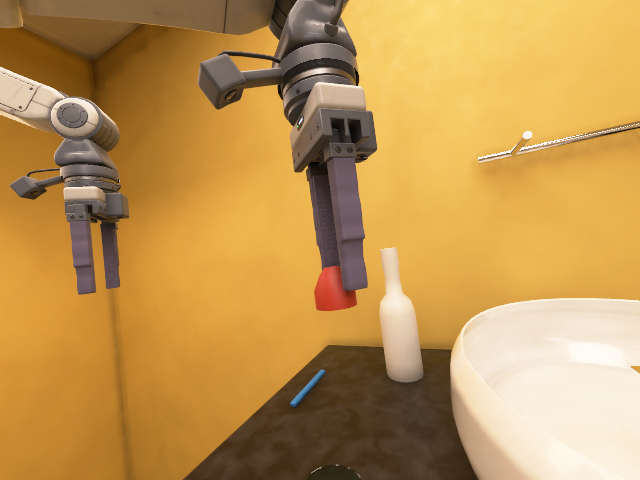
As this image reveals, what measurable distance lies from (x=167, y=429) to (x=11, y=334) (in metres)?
0.830

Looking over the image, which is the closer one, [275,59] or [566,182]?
[275,59]

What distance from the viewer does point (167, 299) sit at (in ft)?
4.483

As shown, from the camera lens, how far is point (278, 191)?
42.23 inches

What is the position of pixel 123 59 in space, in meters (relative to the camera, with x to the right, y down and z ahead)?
(-1.096, -1.007, 1.495)

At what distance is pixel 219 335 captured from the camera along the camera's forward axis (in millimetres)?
1219

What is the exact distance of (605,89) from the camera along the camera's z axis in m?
0.662

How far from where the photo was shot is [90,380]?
1.423 metres

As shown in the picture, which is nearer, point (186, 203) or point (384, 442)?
point (384, 442)

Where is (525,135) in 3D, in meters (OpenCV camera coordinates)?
(0.449, -0.228, 0.586)

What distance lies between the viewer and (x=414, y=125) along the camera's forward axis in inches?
33.53

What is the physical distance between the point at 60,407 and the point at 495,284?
1.971 m

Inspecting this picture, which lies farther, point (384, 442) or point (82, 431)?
point (82, 431)

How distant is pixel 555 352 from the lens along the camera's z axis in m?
0.648

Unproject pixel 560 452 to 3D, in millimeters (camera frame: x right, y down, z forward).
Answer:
(197, 174, 220)

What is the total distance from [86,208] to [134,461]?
186.2cm

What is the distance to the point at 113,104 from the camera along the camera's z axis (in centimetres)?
154.1

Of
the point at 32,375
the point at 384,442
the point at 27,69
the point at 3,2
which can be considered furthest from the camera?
the point at 27,69

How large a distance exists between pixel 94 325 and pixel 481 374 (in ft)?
5.997

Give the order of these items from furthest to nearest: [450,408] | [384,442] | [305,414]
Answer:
[305,414] → [450,408] → [384,442]

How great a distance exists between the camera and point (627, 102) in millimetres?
646

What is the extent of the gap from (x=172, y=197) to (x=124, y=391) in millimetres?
1163

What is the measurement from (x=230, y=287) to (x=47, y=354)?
3.218 ft
